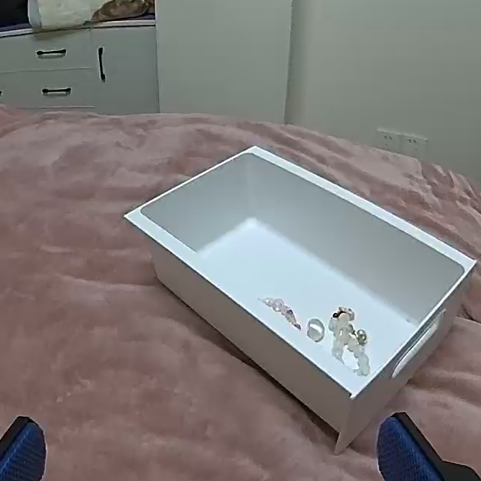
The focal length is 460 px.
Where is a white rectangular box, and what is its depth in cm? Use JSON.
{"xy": [254, 228], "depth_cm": 57.2}
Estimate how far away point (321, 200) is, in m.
0.47
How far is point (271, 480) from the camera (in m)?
0.34
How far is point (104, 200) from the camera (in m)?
0.62
